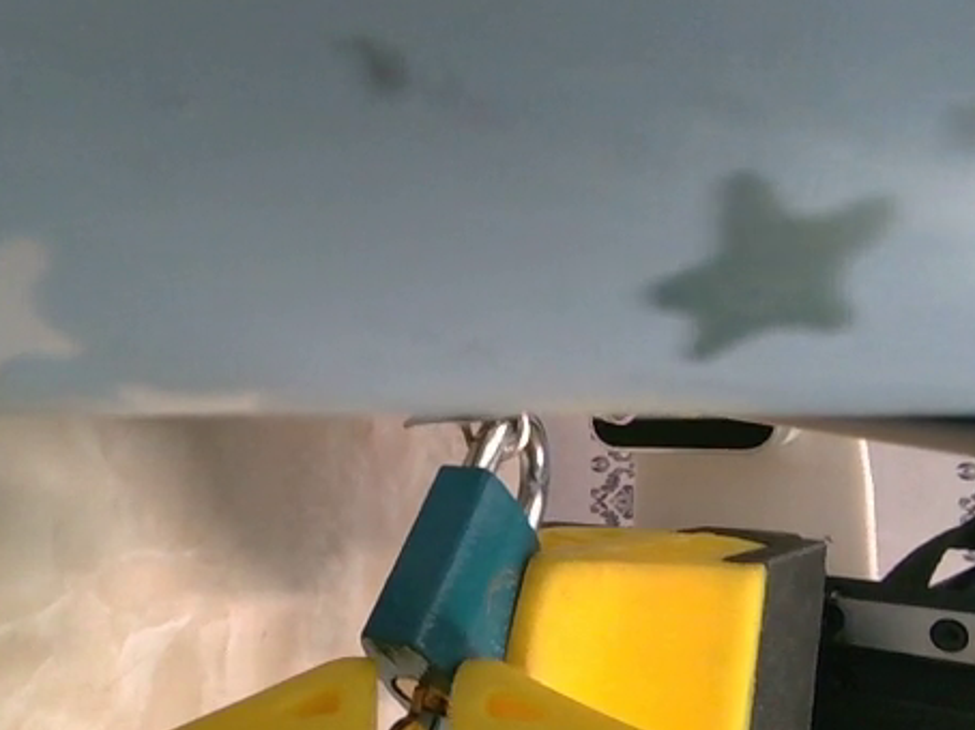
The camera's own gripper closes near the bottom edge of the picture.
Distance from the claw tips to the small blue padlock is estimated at 0.5 inches.
